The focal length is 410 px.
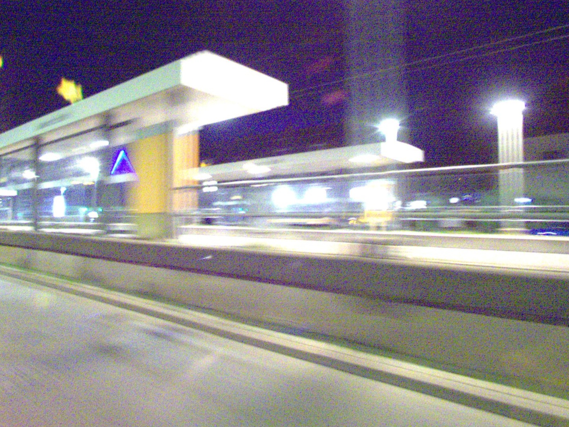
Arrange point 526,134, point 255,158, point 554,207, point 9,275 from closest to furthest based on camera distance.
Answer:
point 554,207, point 9,275, point 255,158, point 526,134

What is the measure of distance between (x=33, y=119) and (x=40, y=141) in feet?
2.14

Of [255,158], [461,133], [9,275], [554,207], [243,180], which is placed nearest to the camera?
[554,207]

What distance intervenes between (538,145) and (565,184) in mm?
2542

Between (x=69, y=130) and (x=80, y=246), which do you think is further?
(x=69, y=130)

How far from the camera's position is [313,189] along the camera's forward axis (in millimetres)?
41237

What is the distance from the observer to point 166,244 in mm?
6300

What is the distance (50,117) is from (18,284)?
469cm

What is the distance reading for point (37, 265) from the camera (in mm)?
9496

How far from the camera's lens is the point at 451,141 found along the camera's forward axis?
50101mm

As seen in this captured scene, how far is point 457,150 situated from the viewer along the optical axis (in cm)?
4951

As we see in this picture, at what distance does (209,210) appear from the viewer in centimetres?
603

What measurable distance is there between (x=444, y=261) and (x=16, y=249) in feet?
35.2

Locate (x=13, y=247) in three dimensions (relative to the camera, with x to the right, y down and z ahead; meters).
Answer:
(-7.33, 0.91, 10.46)

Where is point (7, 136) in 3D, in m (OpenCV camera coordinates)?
(-8.01, -2.17, 11.12)

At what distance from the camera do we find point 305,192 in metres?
41.8

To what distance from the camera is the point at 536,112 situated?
86.4 ft

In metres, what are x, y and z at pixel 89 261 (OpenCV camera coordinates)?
(-3.90, 0.94, 7.87)

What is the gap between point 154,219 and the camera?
7.01 m

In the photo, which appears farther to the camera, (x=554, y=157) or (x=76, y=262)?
(x=76, y=262)

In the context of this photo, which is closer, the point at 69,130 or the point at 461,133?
the point at 69,130

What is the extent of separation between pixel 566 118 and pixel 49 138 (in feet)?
88.1

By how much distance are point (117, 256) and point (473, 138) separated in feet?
163
